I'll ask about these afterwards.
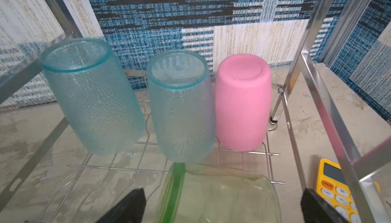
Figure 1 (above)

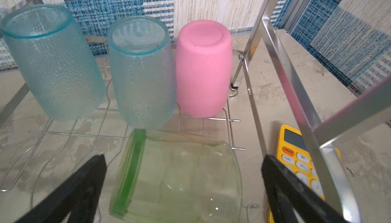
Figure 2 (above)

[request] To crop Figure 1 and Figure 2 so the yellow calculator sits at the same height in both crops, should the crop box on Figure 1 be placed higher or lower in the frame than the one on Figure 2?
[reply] Lower.
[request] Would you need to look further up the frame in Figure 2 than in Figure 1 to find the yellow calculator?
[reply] Yes.
